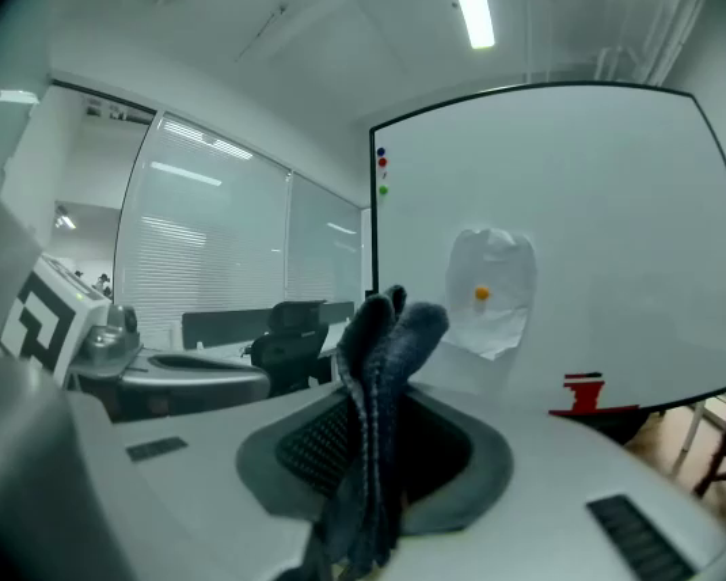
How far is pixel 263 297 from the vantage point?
1659 millimetres

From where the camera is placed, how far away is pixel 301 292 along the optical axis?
2.002m

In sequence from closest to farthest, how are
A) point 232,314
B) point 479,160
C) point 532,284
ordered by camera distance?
point 532,284 < point 479,160 < point 232,314

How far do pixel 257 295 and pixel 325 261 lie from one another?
0.882m

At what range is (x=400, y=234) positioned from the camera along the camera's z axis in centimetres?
54.0

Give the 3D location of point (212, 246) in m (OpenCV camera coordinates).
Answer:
(-1.101, -0.311, 1.304)

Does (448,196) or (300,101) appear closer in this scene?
(448,196)

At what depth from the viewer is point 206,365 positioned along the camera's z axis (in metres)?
0.147

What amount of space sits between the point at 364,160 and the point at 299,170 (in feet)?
4.416

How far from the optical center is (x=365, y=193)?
2.828 metres

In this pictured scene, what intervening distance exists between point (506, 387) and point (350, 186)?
2.845 meters

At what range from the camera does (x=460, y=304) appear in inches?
17.62

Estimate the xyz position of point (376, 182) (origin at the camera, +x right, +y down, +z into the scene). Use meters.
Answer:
(0.039, -0.334, 0.586)

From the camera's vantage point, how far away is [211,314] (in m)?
1.293

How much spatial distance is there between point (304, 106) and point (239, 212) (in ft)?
5.254

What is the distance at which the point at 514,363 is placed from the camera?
0.374 m

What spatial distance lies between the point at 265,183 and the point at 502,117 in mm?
1858

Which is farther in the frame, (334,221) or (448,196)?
(334,221)

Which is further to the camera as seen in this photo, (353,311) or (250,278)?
(353,311)

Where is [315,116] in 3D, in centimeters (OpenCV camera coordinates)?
(-61.4, -212.5, 202.4)

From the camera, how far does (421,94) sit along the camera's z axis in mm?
2006

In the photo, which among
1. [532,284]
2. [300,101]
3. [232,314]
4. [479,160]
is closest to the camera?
[532,284]

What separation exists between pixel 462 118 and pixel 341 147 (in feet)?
8.417
